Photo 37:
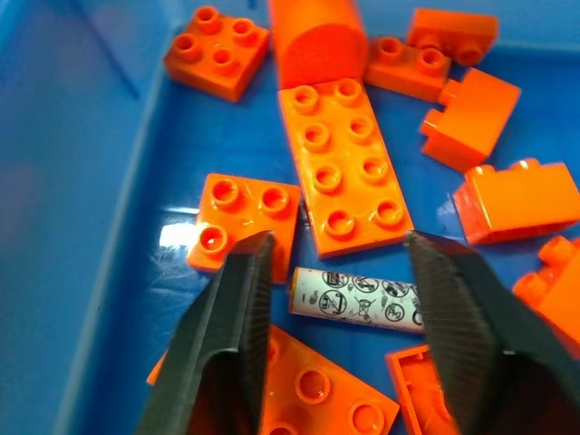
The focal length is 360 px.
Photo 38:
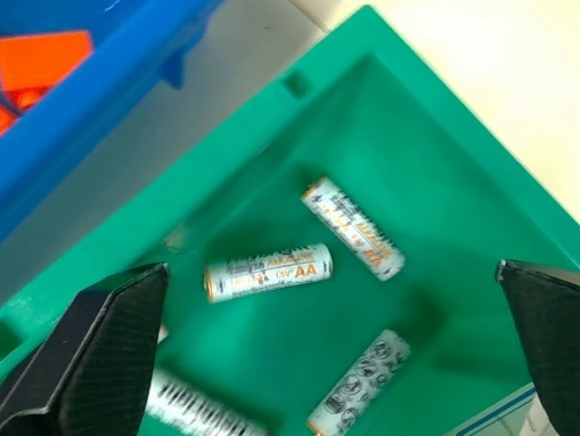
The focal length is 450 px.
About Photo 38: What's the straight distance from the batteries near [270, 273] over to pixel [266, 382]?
0.046 meters or so.
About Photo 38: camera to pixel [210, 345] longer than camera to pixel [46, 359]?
yes
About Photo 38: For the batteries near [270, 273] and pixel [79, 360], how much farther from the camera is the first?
My estimate is 0.130 meters.
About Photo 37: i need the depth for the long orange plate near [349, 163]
Its depth is about 0.122 meters.
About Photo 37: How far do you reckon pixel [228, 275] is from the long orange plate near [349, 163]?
Approximately 0.065 meters.
